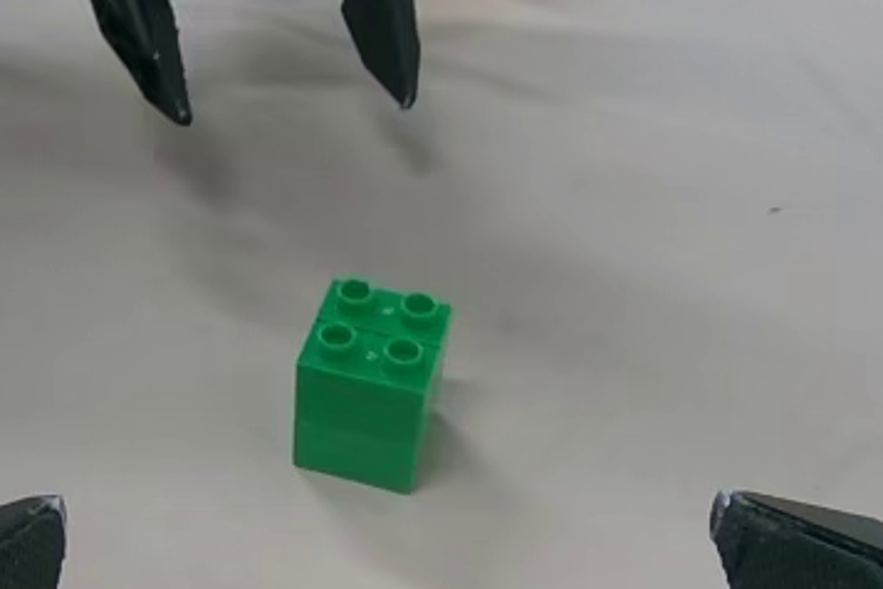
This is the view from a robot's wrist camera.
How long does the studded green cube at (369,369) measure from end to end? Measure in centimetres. around 4.6 cm
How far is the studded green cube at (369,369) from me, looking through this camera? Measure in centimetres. It's about 22.0 cm away.
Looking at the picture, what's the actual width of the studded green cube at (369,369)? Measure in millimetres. Probably around 31 mm.
